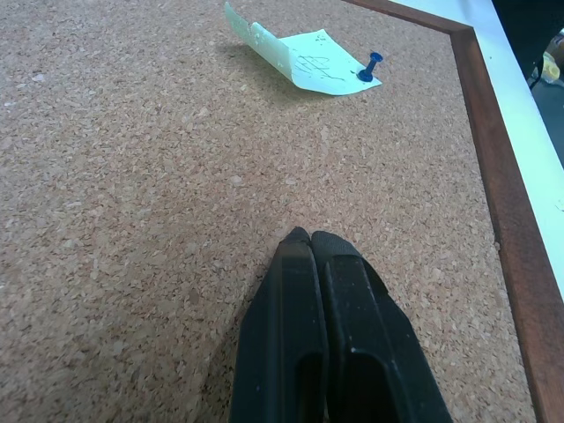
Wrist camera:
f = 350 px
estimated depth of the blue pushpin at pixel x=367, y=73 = 17.0 cm
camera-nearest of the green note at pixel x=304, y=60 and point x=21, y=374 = point x=21, y=374
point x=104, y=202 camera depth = 10.1 cm
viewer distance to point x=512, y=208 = 13.5 cm
